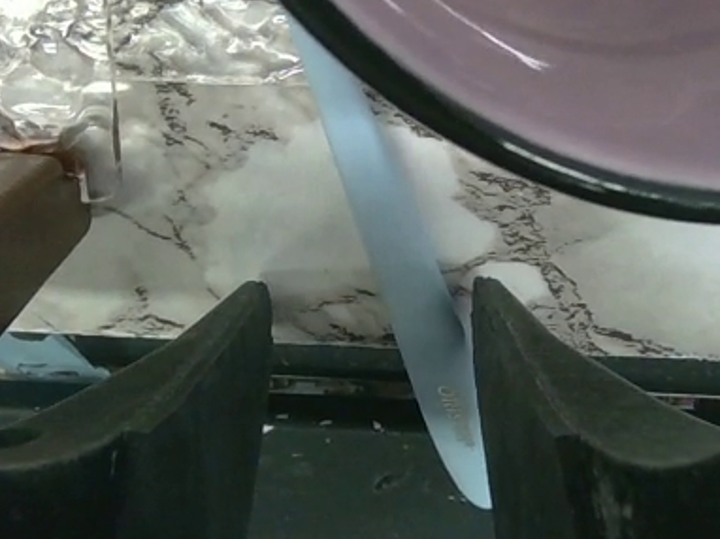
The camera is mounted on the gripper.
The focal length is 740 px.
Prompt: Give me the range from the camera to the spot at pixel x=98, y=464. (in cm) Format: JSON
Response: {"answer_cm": 6.9}

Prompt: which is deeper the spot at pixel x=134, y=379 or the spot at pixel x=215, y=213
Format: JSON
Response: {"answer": "spot at pixel x=215, y=213"}

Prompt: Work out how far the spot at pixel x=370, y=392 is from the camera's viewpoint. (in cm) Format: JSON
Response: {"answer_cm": 16.9}

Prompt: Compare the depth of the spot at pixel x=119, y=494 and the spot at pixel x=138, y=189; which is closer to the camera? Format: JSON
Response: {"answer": "spot at pixel x=119, y=494"}

